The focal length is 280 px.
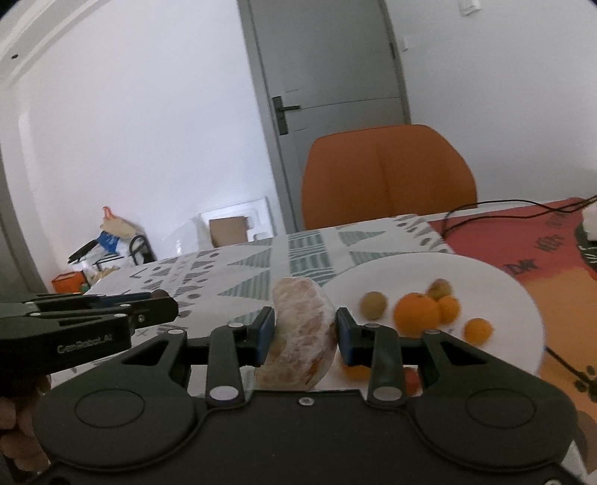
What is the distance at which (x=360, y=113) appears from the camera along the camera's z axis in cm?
150.0

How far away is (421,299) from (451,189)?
56.1cm

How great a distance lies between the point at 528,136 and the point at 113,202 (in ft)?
7.733

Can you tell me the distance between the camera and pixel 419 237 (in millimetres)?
384

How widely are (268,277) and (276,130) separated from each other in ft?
4.486

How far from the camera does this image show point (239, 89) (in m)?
1.430

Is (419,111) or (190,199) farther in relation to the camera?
(190,199)

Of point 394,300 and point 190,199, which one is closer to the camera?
point 394,300

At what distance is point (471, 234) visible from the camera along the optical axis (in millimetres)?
389

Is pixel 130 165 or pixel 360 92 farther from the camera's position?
pixel 130 165

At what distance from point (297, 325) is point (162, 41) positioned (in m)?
2.001

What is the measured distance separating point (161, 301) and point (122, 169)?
192.5 cm

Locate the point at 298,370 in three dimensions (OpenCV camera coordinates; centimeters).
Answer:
(-0.4, 5.4, 11.3)

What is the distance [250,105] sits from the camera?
58.09 inches

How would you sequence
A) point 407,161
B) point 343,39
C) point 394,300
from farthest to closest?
point 343,39 > point 407,161 > point 394,300

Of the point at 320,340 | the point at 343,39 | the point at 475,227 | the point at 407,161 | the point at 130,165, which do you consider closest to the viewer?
the point at 320,340

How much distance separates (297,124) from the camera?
1.521 metres

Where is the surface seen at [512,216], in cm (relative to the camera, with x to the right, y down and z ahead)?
(37.1, -5.4, 40.3)

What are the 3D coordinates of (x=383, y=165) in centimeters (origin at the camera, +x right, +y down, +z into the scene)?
(20.8, -22.4, 72.5)

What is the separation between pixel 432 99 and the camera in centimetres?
116.3

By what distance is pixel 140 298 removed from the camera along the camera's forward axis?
171mm

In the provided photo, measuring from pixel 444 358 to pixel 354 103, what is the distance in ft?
5.493

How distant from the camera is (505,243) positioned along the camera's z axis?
0.340 meters
